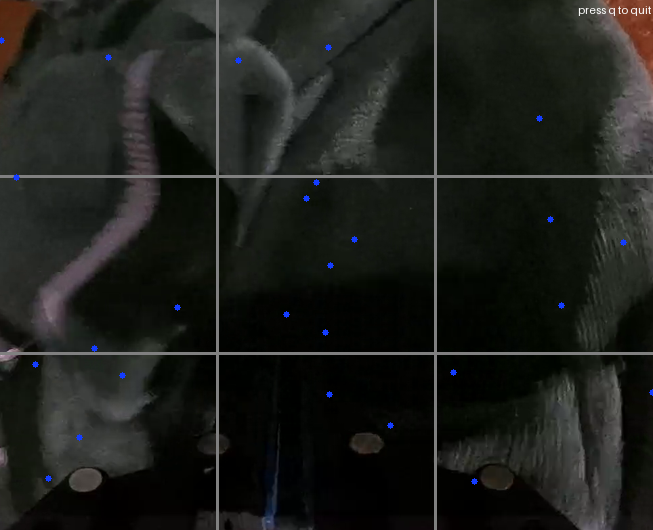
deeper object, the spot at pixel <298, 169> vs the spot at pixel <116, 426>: the spot at pixel <116, 426>
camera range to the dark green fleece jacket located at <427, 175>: 116 millimetres
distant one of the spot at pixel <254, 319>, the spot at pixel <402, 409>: the spot at pixel <254, 319>
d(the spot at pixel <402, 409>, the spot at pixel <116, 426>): 120 millimetres
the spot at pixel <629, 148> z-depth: 87 millimetres
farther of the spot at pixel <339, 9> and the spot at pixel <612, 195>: the spot at pixel <339, 9>
